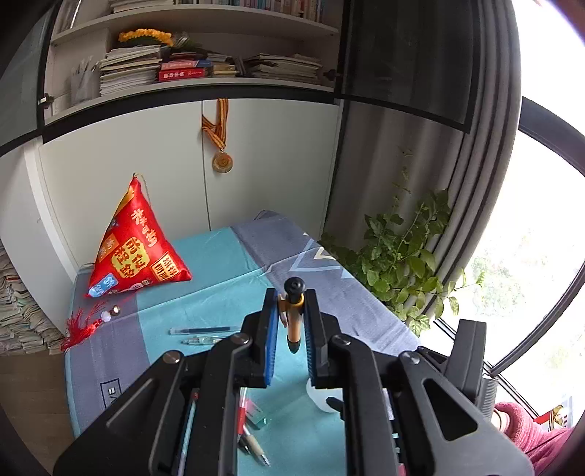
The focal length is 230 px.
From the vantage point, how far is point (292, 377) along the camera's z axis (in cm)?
26.7

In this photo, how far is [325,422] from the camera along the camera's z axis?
0.213 meters

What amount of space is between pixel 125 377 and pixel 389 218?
2.433 ft

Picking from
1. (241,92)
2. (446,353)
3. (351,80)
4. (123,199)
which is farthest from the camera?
(446,353)

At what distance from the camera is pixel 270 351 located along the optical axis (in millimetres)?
77

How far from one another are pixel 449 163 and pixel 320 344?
74.3cm

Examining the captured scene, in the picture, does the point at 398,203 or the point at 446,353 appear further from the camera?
the point at 446,353

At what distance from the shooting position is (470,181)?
1.688 feet

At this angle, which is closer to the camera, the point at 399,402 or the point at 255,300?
the point at 399,402

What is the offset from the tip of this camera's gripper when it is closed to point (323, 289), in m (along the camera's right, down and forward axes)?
(0.056, 0.060, 0.280)

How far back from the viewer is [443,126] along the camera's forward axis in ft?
1.763

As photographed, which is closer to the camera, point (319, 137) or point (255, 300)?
point (255, 300)

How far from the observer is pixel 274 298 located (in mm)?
112

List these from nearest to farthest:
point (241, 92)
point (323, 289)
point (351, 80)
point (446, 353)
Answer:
point (323, 289) < point (241, 92) < point (351, 80) < point (446, 353)

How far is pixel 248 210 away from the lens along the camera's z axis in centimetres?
80.2

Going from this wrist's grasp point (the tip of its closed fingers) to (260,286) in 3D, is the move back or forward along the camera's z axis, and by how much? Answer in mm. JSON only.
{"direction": "forward", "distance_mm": 270}

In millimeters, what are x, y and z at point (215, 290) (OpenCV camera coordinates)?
(-140, 92, 378)

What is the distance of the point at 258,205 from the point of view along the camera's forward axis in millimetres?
814

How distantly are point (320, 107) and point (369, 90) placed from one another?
0.636ft

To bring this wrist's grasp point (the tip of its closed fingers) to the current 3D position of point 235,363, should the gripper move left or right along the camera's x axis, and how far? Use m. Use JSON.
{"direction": "left", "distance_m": 0.020}

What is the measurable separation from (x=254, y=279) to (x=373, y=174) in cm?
65.9

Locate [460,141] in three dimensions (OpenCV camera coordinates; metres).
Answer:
(0.517, -0.302, 0.505)

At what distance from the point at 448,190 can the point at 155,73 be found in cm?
96.8

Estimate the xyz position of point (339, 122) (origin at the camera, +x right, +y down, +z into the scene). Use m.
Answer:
(0.182, -0.469, 0.801)

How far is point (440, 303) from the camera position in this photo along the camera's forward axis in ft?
1.960

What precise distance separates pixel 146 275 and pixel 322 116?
2.496 feet

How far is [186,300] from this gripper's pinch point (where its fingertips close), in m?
0.296
